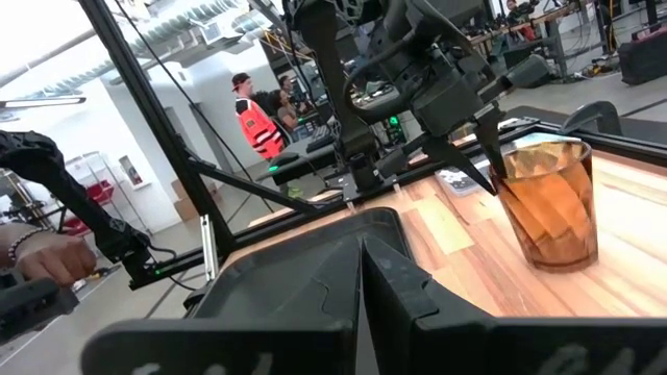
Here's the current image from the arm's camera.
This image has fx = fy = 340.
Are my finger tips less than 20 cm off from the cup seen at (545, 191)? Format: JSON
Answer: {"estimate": false}
